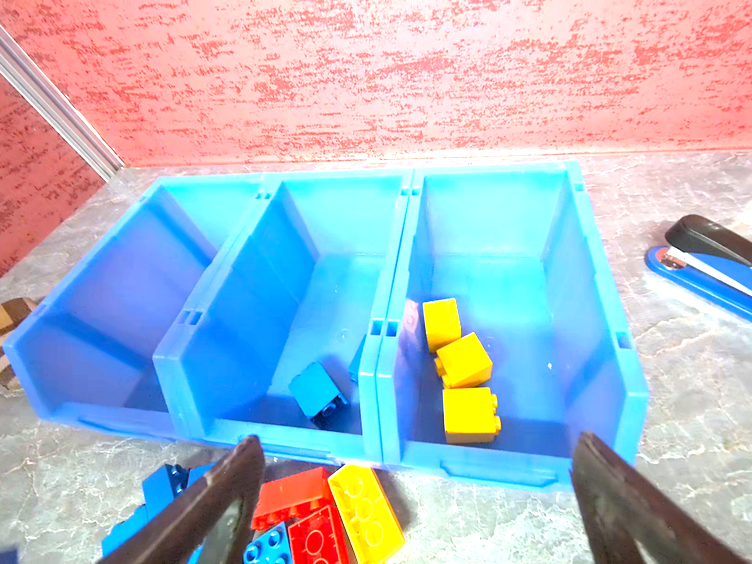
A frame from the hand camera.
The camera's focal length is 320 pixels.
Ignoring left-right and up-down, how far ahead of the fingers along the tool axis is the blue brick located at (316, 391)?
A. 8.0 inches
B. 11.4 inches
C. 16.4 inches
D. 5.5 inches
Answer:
D.
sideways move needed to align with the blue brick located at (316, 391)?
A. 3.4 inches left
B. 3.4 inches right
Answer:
A.
